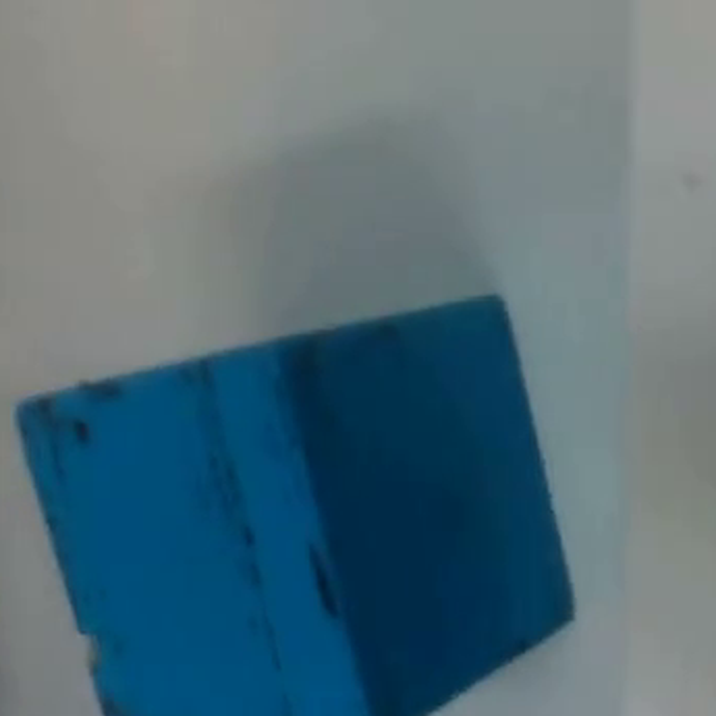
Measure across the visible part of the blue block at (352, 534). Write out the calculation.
Real size ≈ 7.0 cm
Edge pixels: (70, 600), (545, 490)
Apparent size = √((545 − 70)² + (600 − 490)²) = 488 px
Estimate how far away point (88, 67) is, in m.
0.23
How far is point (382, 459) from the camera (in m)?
0.17
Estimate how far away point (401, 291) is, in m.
0.20
